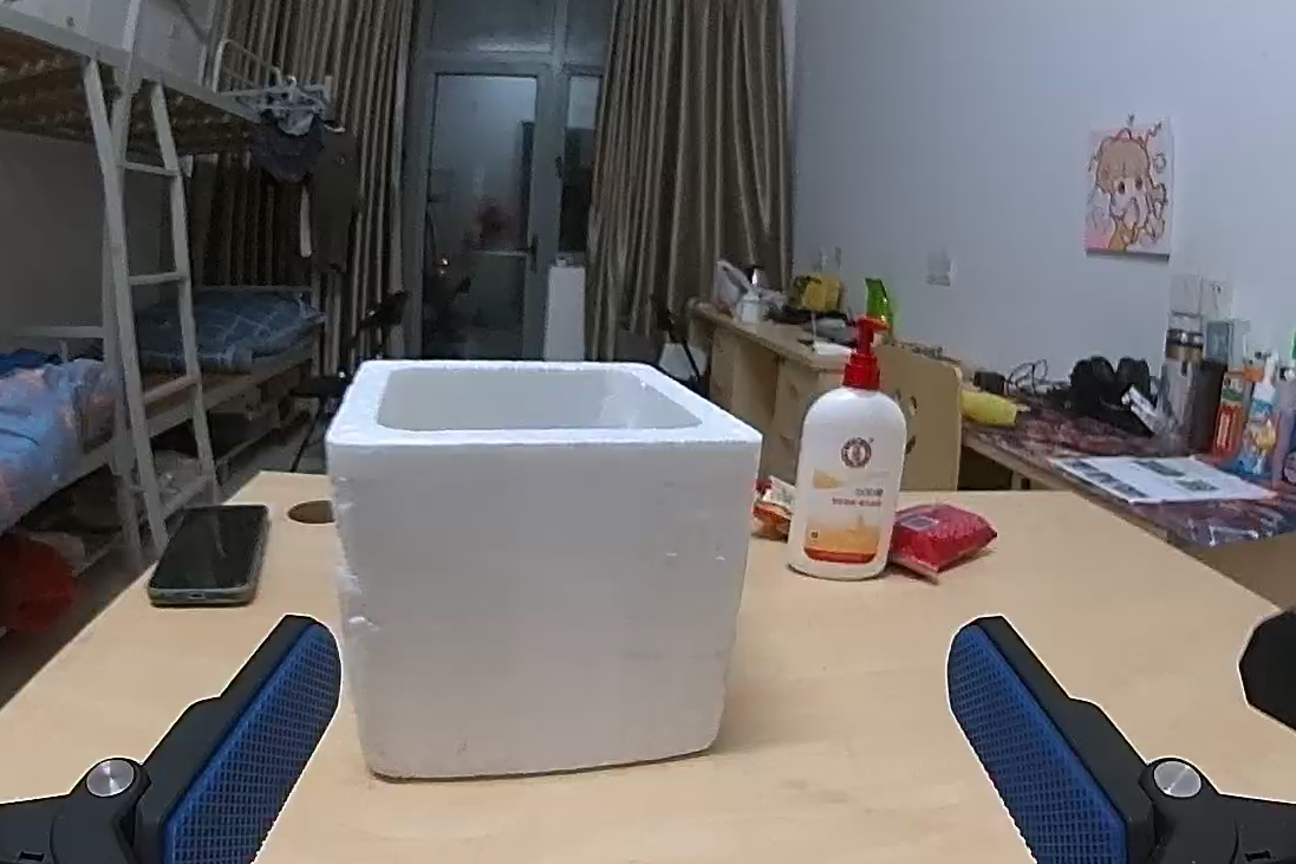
Input: If something were placed exactly halfway between the lotion pump bottle at [847, 474] and the black phone, would it appear to the left of the lotion pump bottle at [847, 474]?
Output: yes
Input: Moving a pointer rightward across the image, is the black phone reached after the red soft packet at [940, 536]?
Output: no
Input: If told to leave out the wider object, which of the white foam box at [538, 567] or the red soft packet at [940, 536] would you keep?
Output: the red soft packet
Input: Which item needs only a narrow doorway for the arm to carry it through, the red soft packet at [940, 536] or the white foam box at [538, 567]?
Output: the red soft packet
